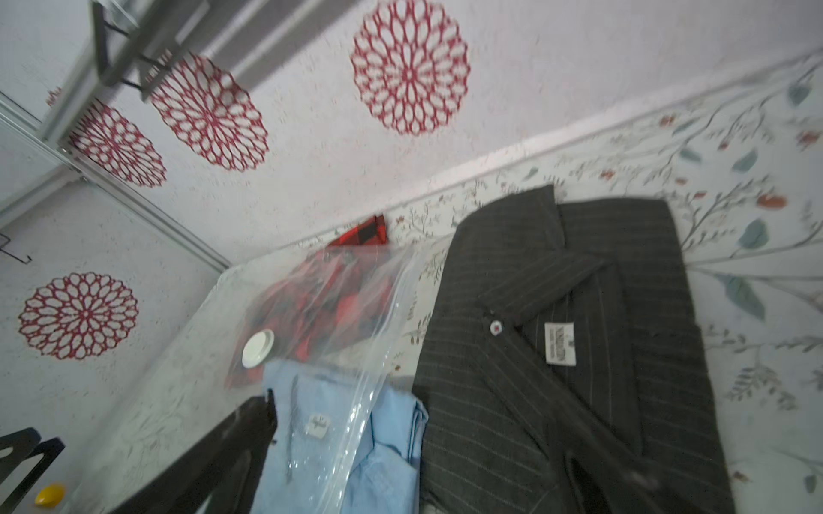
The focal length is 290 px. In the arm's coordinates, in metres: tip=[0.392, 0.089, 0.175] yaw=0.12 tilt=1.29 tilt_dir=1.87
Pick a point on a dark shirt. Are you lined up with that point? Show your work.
Dark shirt: pixel (557, 310)
Going straight down, the gripper lands at: (538, 488)
Offset right in the picture: about 0.050 m
Offset up in the picture: about 0.115 m
Picture right, in the arm's axes = (cos(yaw), sin(yaw)) = (cos(0.12), sin(0.12)) = (0.993, 0.120)
Picture up, in the arm's axes = (-sin(yaw), cos(yaw)) = (-0.120, 0.993)
Move = offset right * picture right + offset up * picture up = 0.050 * (0.993, 0.120) + 0.115 * (-0.120, 0.993) = (0.036, 0.120) m
Goal = tip + move = (0.392, 0.089) + (0.036, 0.120) = (0.428, 0.209) m
Distance to move = sqrt(0.036^2 + 0.120^2) = 0.125 m
Lined up (within 0.02 m)? 0.125 >= 0.02, so no
